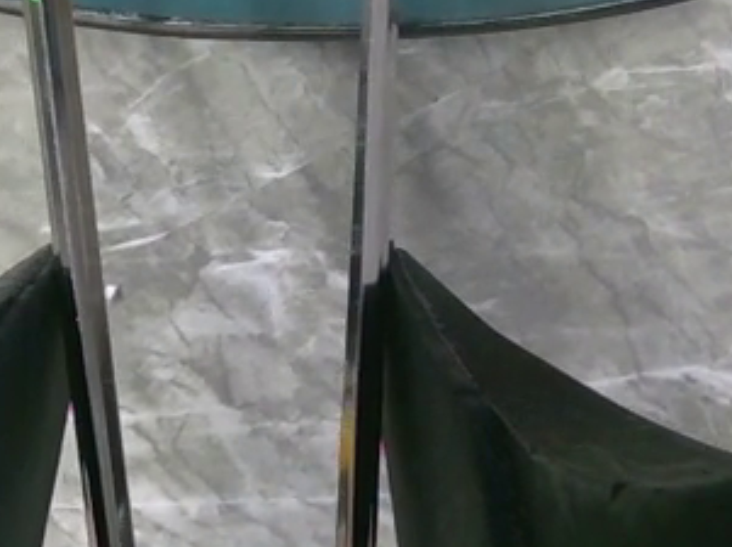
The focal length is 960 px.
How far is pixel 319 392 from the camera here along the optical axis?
0.815 feet

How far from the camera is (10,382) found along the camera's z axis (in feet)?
0.35

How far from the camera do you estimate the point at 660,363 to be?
0.808 ft

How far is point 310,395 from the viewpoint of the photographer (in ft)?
0.82

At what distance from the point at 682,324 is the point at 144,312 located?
0.13 metres

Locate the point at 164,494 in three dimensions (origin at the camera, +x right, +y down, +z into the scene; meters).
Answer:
(-0.055, 0.059, 0.262)

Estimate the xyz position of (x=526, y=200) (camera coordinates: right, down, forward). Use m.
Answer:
(0.037, -0.017, 0.227)

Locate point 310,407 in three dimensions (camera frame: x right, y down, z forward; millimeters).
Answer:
(-15, 34, 250)

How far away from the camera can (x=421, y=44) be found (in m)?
0.21

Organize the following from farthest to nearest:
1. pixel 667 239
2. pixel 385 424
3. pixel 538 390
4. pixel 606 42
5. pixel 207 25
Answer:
pixel 667 239
pixel 606 42
pixel 207 25
pixel 385 424
pixel 538 390

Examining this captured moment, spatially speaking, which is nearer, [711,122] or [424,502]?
[424,502]

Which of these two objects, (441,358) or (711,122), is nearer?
(441,358)

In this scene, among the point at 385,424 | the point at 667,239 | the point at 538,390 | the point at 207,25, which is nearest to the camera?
the point at 538,390

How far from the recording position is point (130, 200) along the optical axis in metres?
0.22

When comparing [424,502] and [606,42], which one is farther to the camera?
[606,42]

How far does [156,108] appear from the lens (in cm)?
21.4

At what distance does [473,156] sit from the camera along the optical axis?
0.22 meters

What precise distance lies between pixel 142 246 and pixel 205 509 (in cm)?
7.8

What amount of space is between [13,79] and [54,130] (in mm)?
87

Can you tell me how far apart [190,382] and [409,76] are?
0.10m

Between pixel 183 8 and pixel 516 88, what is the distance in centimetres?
7.7

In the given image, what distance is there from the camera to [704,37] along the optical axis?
0.691 feet

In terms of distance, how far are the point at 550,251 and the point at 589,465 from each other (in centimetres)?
16.4
